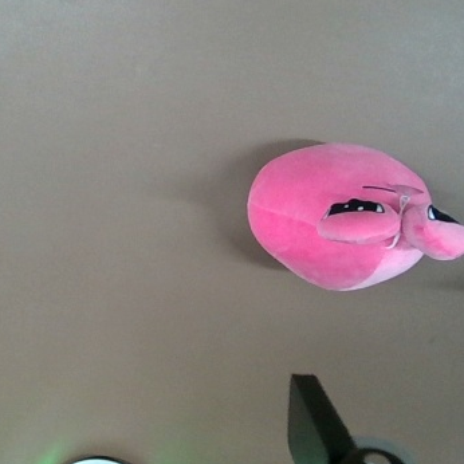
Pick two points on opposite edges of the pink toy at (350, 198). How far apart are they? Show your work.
Real size: about 13.6 cm
Opposite edges: (333, 144), (378, 281)
Apparent size = sqrt((378 - 333)^2 + (281 - 144)^2) = 144 px
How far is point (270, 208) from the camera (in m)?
0.50
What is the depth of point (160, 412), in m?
0.66
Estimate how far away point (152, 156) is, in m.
0.58
